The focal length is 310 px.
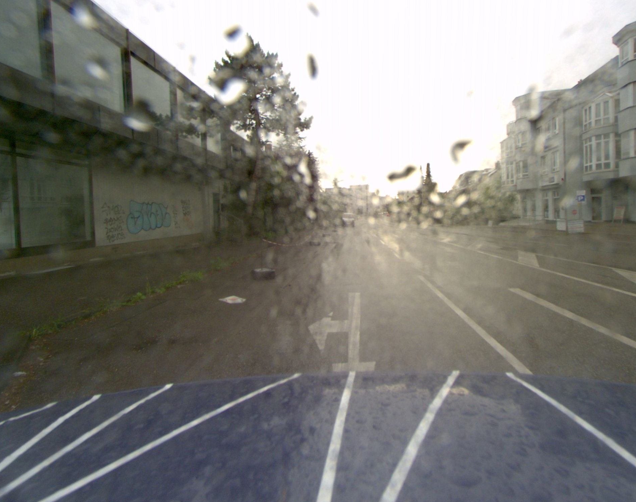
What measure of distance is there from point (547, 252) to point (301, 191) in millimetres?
22096

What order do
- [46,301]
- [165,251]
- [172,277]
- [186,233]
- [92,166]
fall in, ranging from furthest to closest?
1. [186,233]
2. [165,251]
3. [92,166]
4. [172,277]
5. [46,301]

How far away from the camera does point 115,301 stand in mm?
6497

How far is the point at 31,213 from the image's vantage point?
10501mm

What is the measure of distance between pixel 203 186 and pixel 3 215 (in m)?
9.63

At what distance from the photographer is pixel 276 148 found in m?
29.3

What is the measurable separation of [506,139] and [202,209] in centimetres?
2976

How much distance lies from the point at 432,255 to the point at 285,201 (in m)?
14.2

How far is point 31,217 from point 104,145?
349cm

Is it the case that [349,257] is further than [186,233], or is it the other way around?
[186,233]

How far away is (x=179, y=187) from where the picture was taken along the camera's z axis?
50.0 feet

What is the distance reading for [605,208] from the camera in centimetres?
2006

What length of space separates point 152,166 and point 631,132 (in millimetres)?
25482

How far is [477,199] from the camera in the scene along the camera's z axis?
4543cm

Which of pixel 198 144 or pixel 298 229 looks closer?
pixel 198 144

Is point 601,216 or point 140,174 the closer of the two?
point 140,174

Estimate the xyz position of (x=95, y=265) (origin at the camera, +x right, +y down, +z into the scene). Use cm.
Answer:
(-688, 38, 1068)

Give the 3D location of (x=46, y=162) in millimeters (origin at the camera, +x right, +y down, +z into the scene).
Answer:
(-8750, -2983, 10875)

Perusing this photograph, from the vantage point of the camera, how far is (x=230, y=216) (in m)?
19.3

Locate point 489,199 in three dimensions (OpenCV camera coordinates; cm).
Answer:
(2254, -659, 3697)

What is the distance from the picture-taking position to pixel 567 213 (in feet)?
69.2

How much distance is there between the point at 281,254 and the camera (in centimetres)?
1391

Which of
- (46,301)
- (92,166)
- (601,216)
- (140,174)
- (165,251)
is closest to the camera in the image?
(46,301)
